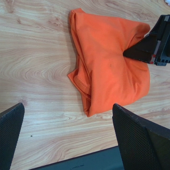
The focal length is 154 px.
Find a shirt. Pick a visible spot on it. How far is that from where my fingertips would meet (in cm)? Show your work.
Where the fingertips would meet: pixel (67, 106), depth ≈ 14.9 cm
Shirt: pixel (111, 60), depth ≈ 33.9 cm
Forward = object depth - fingertip depth = 33.9 - 14.9 = 19.0 cm
Right of the fingertips ≈ 9.4 cm
Down from the fingertips ≈ -7.7 cm
Distance = √(forward² + right² + down²) = √(19.0² + 9.4² + (-7.7)²) = 22.6 cm
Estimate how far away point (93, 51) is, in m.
0.315
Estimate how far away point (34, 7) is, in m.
0.284
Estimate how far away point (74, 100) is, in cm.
32.0
